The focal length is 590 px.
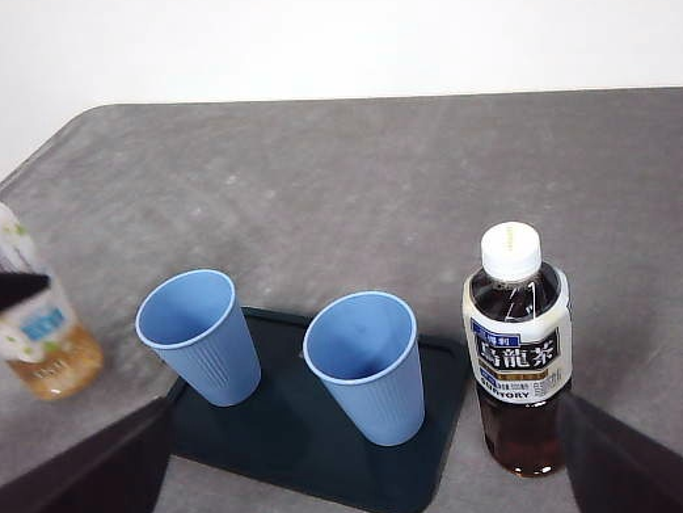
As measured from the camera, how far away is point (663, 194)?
0.58m

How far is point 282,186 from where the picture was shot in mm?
763

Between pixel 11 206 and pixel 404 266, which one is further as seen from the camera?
pixel 11 206

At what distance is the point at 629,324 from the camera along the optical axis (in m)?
0.49

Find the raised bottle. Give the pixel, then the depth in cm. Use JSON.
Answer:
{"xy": [28, 333], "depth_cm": 50.2}

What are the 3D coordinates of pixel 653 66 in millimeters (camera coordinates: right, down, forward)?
(372, -227, 700)

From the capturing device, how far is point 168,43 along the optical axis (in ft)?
3.05

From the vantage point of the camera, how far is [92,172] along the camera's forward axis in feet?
3.00

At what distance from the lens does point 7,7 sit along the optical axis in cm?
97.7

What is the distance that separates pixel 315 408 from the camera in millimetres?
507

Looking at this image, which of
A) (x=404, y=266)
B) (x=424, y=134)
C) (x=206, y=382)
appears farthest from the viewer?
(x=424, y=134)

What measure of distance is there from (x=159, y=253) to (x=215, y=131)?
259 millimetres

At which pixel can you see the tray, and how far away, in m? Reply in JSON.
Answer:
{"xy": [316, 465], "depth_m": 0.469}

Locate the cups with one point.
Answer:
(197,333)

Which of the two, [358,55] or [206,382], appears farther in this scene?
[358,55]

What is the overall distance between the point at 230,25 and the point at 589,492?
87.7 cm

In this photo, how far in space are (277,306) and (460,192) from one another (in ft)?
0.80

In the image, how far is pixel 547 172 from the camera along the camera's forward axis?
0.66 metres

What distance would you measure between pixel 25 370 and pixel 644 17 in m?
0.74

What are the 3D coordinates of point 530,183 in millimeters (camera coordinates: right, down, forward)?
(209, -81, 650)
